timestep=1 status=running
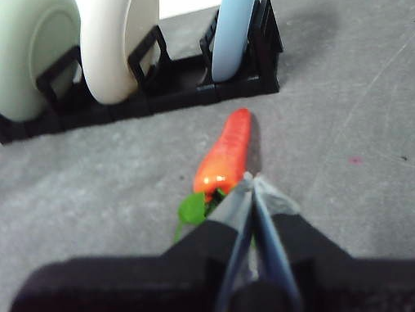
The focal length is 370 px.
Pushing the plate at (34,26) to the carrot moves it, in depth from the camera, closer
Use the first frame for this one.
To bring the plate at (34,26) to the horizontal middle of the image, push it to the right.
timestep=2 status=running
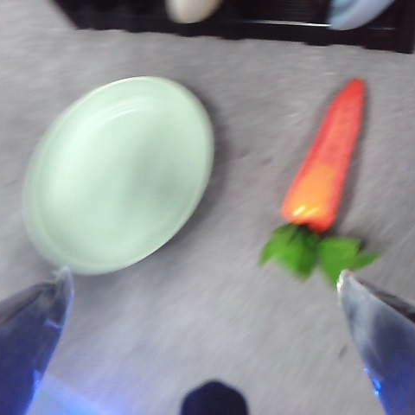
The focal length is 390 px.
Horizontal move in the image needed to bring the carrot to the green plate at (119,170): left.
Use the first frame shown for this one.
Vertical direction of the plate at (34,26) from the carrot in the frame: up
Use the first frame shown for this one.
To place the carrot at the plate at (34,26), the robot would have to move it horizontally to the left in the image.
